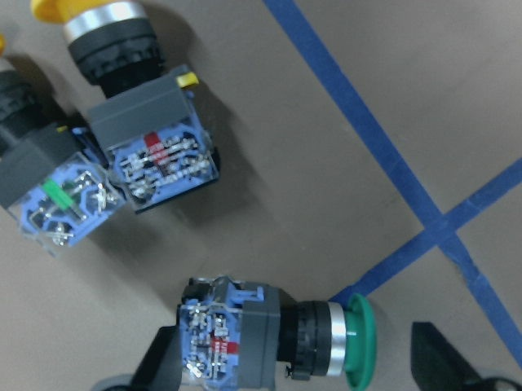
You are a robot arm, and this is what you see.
Which way should you move, and how far in each direction, so you point directly at the yellow button located at <44, 12>?
(1) 8 centimeters to the left, then 12 centimeters up
(2) 8 centimeters to the right, then 12 centimeters down
(3) 8 centimeters to the right, then 12 centimeters up
(4) 8 centimeters to the left, then 12 centimeters down
Answer: (1)
distance camera the yellow button located at <44, 12>
(1) 70 centimeters
(2) 39 centimeters
(3) 22 centimeters
(4) 12 centimeters
Answer: (4)
